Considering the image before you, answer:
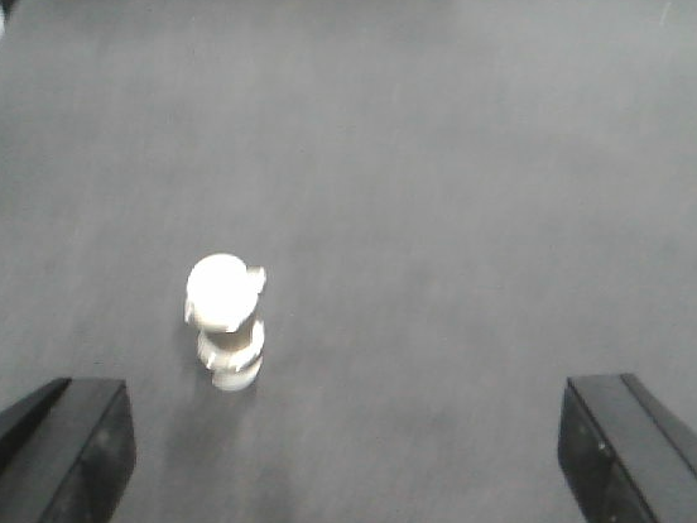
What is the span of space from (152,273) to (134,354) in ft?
0.229

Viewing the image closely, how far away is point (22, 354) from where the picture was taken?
417mm

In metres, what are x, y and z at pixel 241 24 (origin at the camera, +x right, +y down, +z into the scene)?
(-0.121, -0.270, 0.703)

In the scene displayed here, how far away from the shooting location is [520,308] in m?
0.468

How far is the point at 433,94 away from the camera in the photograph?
640 millimetres

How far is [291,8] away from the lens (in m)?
0.734

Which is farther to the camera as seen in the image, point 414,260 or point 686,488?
point 414,260

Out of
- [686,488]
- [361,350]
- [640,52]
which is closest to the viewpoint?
[686,488]

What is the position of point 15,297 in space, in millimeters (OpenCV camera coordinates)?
(-236, 25, 445)

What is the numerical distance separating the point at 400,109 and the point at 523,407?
0.326m

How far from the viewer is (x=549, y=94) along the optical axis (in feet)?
2.145

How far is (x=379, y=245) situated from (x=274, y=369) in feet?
0.451

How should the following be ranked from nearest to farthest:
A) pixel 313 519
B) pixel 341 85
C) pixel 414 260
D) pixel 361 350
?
pixel 313 519 → pixel 361 350 → pixel 414 260 → pixel 341 85

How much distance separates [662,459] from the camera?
91 mm

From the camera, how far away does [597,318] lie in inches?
18.38

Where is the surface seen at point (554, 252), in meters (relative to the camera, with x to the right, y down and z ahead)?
(0.167, -0.008, 0.508)

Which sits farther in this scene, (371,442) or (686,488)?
(371,442)

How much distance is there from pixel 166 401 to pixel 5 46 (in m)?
0.472

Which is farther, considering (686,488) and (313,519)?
(313,519)

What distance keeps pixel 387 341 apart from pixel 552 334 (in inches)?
4.75

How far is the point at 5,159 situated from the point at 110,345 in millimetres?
227

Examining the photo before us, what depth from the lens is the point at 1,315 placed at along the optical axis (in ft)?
1.430

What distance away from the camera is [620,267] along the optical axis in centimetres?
50.3
